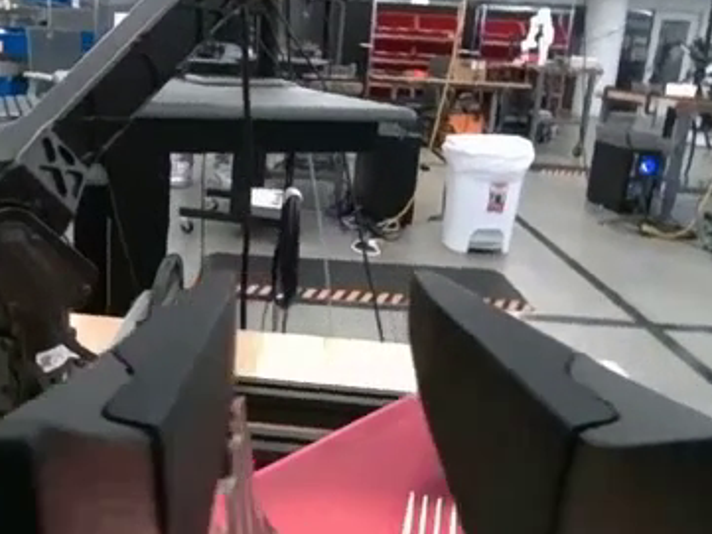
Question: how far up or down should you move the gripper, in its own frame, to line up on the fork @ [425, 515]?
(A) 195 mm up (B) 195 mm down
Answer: B

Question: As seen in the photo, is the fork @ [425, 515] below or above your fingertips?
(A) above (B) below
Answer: B

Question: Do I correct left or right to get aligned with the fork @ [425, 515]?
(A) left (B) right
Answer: B

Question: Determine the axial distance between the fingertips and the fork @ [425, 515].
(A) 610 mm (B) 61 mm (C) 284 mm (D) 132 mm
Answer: D

